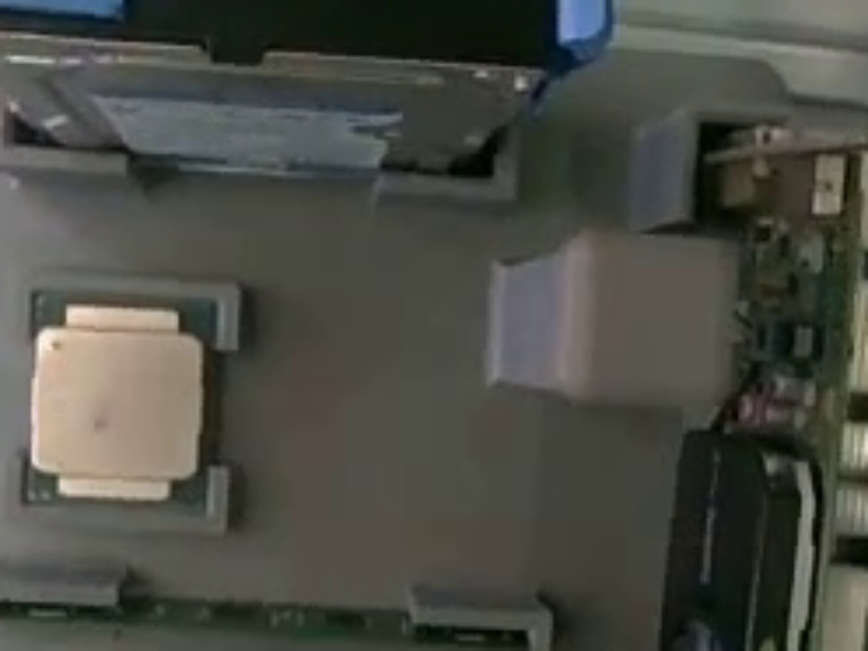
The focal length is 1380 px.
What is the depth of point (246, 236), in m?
0.36
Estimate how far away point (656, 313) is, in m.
0.23
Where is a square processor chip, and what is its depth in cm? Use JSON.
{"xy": [106, 390], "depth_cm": 35.1}
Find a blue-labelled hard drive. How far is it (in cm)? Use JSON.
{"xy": [243, 33], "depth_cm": 21.8}
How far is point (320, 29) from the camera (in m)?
0.22
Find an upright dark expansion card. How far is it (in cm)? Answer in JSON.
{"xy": [740, 628], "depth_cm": 30.4}
